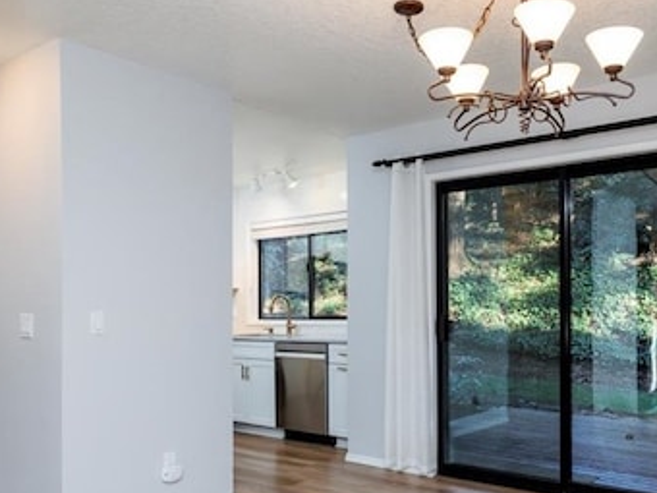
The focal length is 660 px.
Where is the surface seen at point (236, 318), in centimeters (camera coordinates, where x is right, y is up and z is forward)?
(-100, -81, 735)

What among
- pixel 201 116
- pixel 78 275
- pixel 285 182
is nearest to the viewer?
pixel 78 275

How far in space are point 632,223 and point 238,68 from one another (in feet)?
7.85

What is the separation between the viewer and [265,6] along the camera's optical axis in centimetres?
291

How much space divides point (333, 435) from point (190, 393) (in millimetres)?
2078

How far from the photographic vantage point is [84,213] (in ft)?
11.0

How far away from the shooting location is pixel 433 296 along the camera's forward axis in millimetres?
4566

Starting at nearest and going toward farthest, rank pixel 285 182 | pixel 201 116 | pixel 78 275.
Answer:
pixel 78 275, pixel 201 116, pixel 285 182

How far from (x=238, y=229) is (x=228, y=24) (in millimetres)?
4490

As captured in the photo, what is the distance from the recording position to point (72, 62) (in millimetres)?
3372

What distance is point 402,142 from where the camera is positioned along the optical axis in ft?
15.9

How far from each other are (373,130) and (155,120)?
1791 mm

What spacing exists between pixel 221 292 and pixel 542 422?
2181 millimetres

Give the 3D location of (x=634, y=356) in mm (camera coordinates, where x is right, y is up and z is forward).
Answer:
(1807, -647, 3669)

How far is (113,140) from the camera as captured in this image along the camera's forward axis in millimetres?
3497

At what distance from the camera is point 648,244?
367cm

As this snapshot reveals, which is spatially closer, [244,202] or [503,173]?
[503,173]

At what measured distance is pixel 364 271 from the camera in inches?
197

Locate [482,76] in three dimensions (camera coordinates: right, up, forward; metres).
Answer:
(0.55, 0.60, 2.37)

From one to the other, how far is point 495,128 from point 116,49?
2281mm

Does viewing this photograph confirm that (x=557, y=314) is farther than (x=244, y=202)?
No

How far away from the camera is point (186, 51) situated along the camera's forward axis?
135 inches
